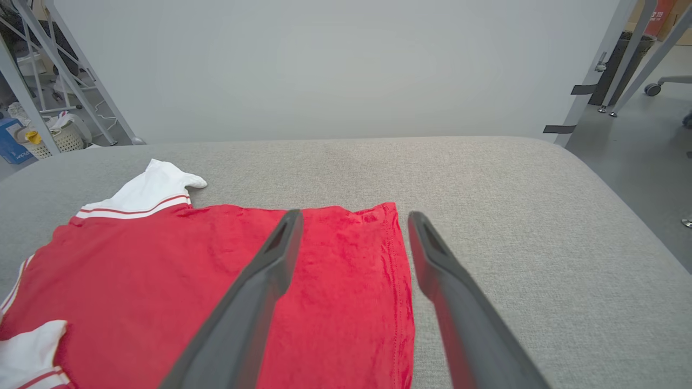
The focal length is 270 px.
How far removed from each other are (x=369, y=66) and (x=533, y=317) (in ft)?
1.593

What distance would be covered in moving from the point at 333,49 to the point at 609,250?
51.3cm

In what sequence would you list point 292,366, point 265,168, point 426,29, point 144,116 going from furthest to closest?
point 144,116
point 426,29
point 265,168
point 292,366

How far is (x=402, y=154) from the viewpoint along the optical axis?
0.393 meters

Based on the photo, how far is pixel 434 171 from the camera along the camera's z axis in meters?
0.356

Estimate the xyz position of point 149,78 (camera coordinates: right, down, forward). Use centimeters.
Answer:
(-46.7, -27.5, 62.5)

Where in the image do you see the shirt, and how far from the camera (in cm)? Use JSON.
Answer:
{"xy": [162, 259], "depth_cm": 26.9}

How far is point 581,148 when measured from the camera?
106.1 cm

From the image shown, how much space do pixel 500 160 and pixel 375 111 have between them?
0.968 feet

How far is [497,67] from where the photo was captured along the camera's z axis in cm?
49.3

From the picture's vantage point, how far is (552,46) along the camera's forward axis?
455 millimetres

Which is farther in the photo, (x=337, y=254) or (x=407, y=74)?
(x=407, y=74)

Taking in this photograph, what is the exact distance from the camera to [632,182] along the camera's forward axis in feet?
2.892

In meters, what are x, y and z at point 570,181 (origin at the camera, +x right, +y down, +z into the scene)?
(0.293, -0.014, 0.337)

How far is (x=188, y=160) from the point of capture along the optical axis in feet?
1.377

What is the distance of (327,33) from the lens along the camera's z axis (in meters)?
0.498

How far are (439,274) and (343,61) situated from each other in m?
0.535
